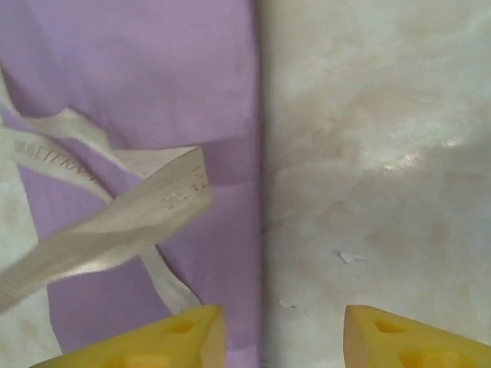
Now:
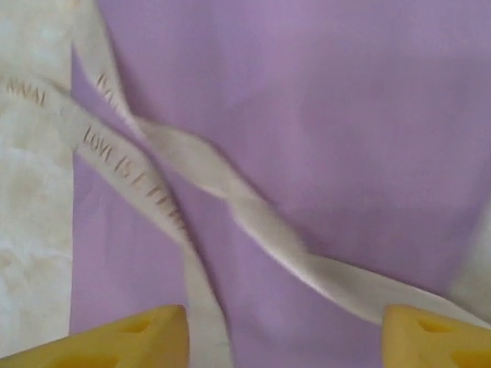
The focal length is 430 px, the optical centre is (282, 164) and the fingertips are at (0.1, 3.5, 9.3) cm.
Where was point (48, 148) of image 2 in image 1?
[13, 172]
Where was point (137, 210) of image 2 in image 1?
[67, 183]
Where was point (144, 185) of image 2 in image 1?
[59, 160]
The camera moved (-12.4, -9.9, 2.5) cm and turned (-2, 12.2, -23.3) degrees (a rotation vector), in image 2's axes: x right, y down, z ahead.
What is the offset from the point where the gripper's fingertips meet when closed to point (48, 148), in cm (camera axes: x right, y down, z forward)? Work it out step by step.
Same point in image 1: (13, 172)
Lens distortion: small
Without the rotation = (13, 172) rotated by (2, -12.2, 23.3) degrees = (-109, 10)
Parallax in x = -109 − 48 = -157 px
Pixels from centre = -109 − 282 = -391 px
Depth = (focal length × move right − pixels from centre × move ahead) / parallax = (430 × (-12.4) − (-391) × 2.5) / (-157) = (-5332 − (-977.5)) / (-157) = -4354.5 / (-157) = 27.7 cm
Right of the camera = (x − centre x) × depth / focal length = (48 − 282) × 27.7 / 430 = -15.1 cm
Down from the camera = (y − centre y) × depth / focal length = (148 − 164) × 27.7 / 430 = -1.0 cm
From the fingertips = (right, down, depth) − fingertips = (-15.1, -1.0, 27.7) − (0.1, 3.5, 9.3) = (-15.2, -4.5, 18.4) cm
Between the fingers? no
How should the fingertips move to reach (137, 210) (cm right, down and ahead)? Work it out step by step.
Same point in image 1: (67, 183)
Lens distortion: small
Without the rotation = (67, 183) rotated by (2, -12.2, 23.3) degrees = (-46, 50)
Parallax in x = -46 − 137 = -183 px
Pixels from centre = -46 − 282 = -328 px
Depth = (focal length × move right − pixels from centre × move ahead) / parallax = (430 × (-12.4) − (-328) × 2.5) / (-183) = (-5332 − (-820)) / (-183) = -4512 / (-183) = 24.7 cm
Right of the camera = (x − centre x) × depth / focal length = (137 − 282) × 24.7 / 430 = -8.3 cm
Down from the camera = (y − centre y) × depth / focal length = (210 − 164) × 24.7 / 430 = 2.6 cm
From the fingertips = (right, down, depth) − fingertips = (-8.3, 2.6, 24.7) − (0.1, 3.5, 9.3) = (-8.4, -0.9, 15.4) cm
Between the fingers? no
